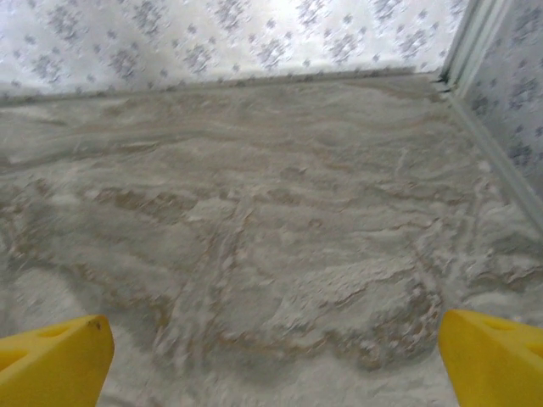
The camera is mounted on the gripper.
lens-to-spot at pixel (321,118) distance - 47.4 centimetres
depth at the spot at pixel (322,65) - 54.7 centimetres
range the spot at pixel (58,265) to the spot at pixel (223,100) - 31.3 centimetres
camera range gap the spot at pixel (338,142) over the spot at pixel (58,265) - 10.6 centimetres
depth reading for the spot at pixel (176,287) - 31.9 centimetres
farther from camera (the spot at pixel (331,170) vs the spot at pixel (223,100)) - the spot at pixel (223,100)
the spot at pixel (322,65) distance from the spot at pixel (331,170) - 23.4 centimetres
